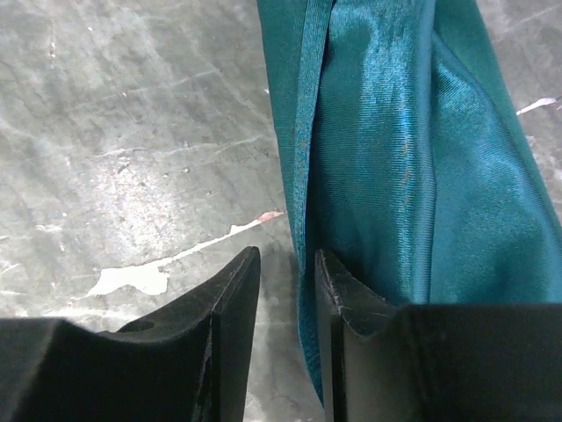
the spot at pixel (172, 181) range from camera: 16.3 centimeters.
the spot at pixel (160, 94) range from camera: 16.4 centimeters.
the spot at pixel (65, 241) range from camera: 16.5 centimeters.
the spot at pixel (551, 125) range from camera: 15.4 centimeters.
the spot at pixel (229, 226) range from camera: 16.2 centimeters.
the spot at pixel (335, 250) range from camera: 14.3 centimeters.
